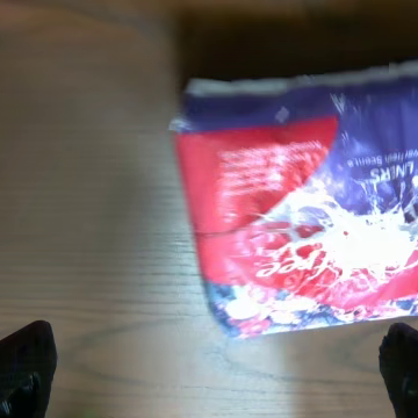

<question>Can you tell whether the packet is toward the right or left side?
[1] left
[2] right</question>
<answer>[2]</answer>
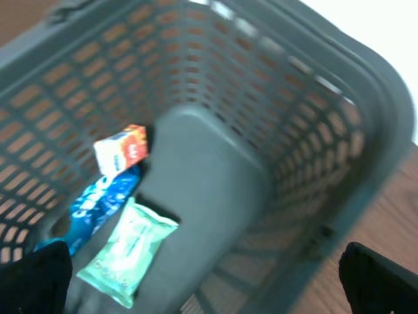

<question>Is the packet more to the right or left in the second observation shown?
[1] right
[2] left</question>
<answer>[2]</answer>
